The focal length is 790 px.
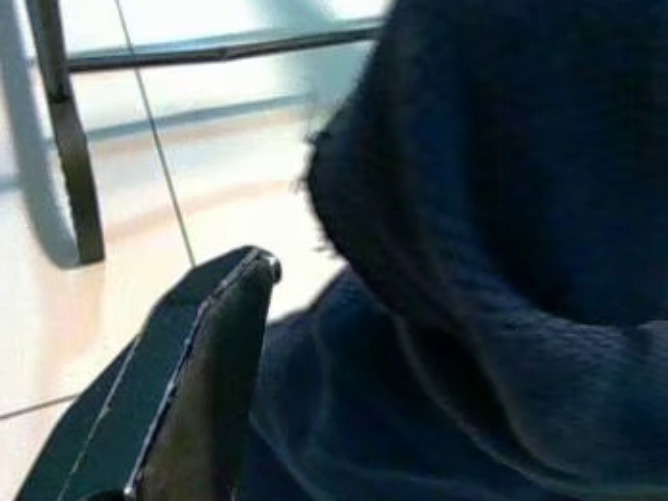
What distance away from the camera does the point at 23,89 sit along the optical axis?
0.889 metres

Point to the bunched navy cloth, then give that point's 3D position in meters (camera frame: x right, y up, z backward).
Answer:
[574, 160], at (0.024, 0.009, -0.074)

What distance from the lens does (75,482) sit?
72 millimetres

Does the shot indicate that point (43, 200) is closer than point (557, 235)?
No

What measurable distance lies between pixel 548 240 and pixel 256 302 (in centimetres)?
3.8

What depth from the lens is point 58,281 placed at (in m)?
0.815

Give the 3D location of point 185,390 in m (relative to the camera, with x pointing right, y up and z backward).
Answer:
(-0.015, -0.014, -0.082)

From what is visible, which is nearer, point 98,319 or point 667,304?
point 667,304

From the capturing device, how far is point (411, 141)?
7.6 cm

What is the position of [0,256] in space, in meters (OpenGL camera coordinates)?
(-0.328, -0.002, -0.817)

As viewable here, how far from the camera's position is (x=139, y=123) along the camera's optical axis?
0.889 m

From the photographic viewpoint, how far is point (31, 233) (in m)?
0.830

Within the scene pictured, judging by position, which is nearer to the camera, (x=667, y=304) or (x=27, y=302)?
(x=667, y=304)

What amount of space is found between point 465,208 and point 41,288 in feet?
2.599

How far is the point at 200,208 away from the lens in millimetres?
863

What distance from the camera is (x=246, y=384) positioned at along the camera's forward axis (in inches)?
3.93

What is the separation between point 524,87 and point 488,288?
0.074 feet
